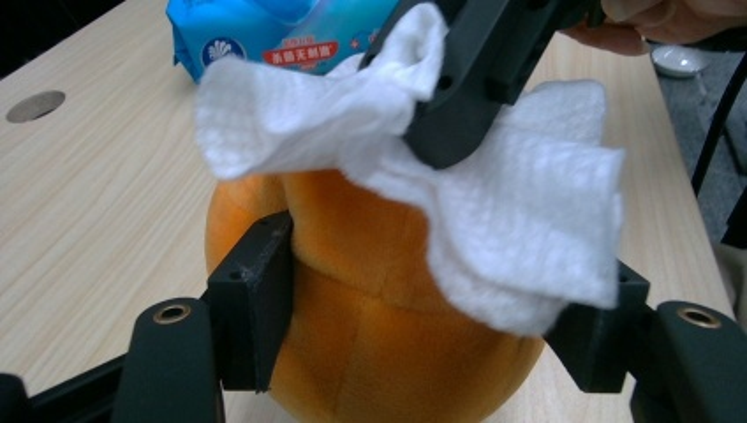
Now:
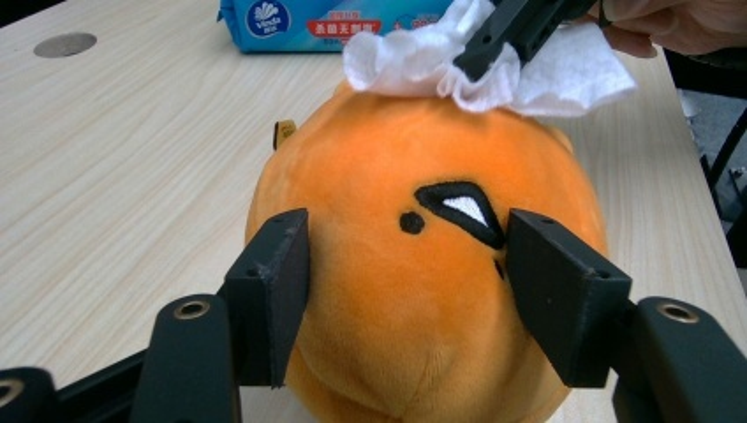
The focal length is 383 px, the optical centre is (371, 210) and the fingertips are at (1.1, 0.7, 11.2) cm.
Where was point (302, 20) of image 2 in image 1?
[257, 52]
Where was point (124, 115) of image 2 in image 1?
[92, 175]
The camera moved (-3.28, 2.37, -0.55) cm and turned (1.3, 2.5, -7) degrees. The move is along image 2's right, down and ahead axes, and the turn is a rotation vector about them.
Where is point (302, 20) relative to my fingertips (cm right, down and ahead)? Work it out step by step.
In image 1: (257, 52)
Lens distortion: small
Without the rotation = (257, 52) rotated by (-1.3, -2.5, 7) degrees = (260, 46)
Parallax in x = 260 - 302 = -42 px
Pixels from centre = 260 - 371 = -111 px
Depth = (focal length × move right - pixels from centre × move ahead) / parallax = (383 × (-3.28) - (-111) × (-0.55)) / (-42) = (-1256.24 - 61.05) / (-42) = -1317.29 / (-42) = 31.4 cm
Right of the camera ≈ -5.8 cm
Down from the camera ≈ -15.8 cm
From the fingertips = (right, down, depth) - fingertips = (-5.8, -15.8, 31.4) - (1.1, 0.7, 11.2) = (-6.9, -16.5, 20.2) cm
Between the fingers? no
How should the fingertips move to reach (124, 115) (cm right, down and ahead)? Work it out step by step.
In image 1: (92, 175)
Lens distortion: small
Without the rotation = (92, 175) rotated by (-1.3, -2.5, 7) degrees = (73, 147)
Parallax in x = 73 - 124 = -51 px
Pixels from centre = 73 - 371 = -298 px
Depth = (focal length × move right - pixels from centre × move ahead) / parallax = (383 × (-3.28) - (-298) × (-0.55)) / (-51) = (-1256.24 - 163.9) / (-51) = -1420.14 / (-51) = 27.8 cm
Right of the camera ≈ -18.2 cm
Down from the camera ≈ -7.0 cm
From the fingertips = (right, down, depth) - fingertips = (-18.2, -7.0, 27.8) - (1.1, 0.7, 11.2) = (-19.3, -7.7, 16.6) cm
Between the fingers? no
